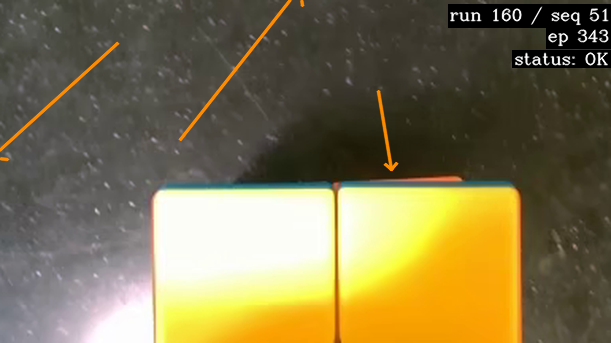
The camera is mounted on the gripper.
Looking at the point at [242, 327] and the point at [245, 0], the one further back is the point at [245, 0].
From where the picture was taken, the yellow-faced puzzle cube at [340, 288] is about 6.8 cm away.
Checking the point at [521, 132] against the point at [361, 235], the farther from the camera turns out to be the point at [521, 132].
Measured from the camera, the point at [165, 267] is 7.0 cm away.
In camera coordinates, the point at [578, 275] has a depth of 11.3 cm.
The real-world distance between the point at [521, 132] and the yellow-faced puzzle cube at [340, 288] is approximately 7.0 cm.
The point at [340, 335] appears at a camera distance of 6.8 cm.
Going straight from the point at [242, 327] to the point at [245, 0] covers 7.9 cm.
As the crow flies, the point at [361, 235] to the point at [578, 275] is 7.3 cm.
